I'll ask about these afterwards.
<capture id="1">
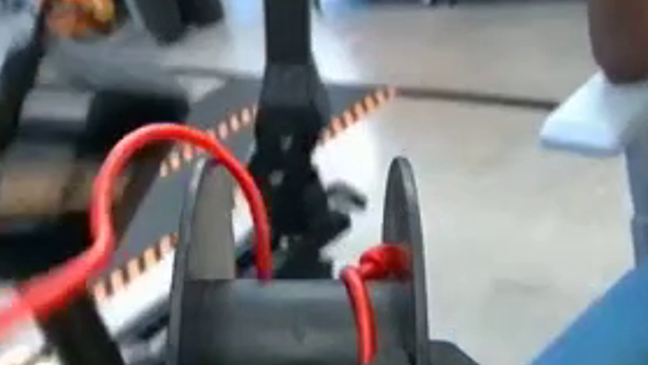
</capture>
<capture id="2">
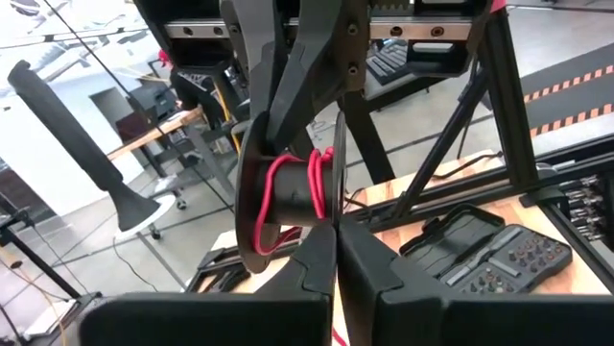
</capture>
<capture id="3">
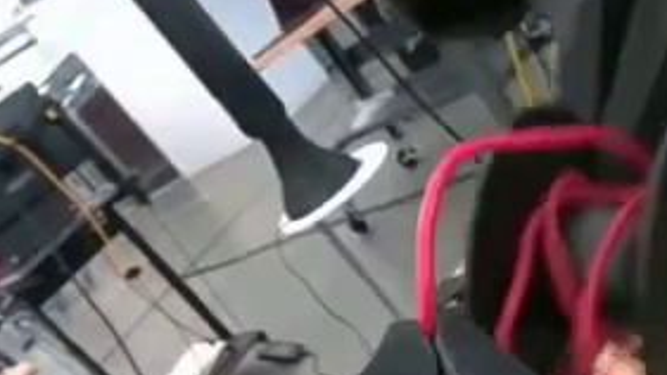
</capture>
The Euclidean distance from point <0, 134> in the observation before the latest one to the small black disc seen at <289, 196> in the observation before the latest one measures 542cm.
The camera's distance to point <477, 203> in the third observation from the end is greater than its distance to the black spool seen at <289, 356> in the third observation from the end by 201cm.
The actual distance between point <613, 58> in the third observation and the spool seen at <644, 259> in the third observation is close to 7cm.
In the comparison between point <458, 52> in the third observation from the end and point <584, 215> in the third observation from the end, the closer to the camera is point <584, 215> in the third observation from the end.
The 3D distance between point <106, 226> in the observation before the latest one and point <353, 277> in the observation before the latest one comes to 501cm.
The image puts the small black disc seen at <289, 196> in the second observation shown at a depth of 12cm.
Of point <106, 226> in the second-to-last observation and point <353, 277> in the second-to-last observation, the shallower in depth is point <353, 277> in the second-to-last observation.
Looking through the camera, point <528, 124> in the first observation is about 247cm away.
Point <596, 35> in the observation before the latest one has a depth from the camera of 271cm.
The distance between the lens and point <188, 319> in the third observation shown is 370cm.
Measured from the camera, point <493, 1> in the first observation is 366cm away.
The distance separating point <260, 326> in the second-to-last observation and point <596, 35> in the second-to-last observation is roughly 388cm.
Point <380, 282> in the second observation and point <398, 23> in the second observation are 13cm apart.
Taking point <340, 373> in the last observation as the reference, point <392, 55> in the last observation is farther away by 108cm.
